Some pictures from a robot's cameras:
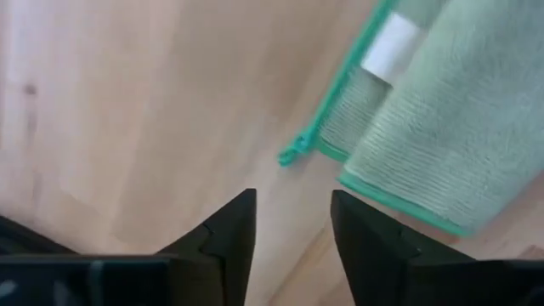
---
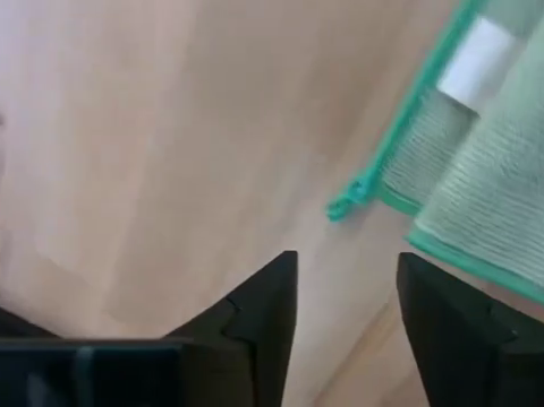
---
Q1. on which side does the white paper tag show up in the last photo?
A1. right

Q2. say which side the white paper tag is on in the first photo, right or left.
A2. right

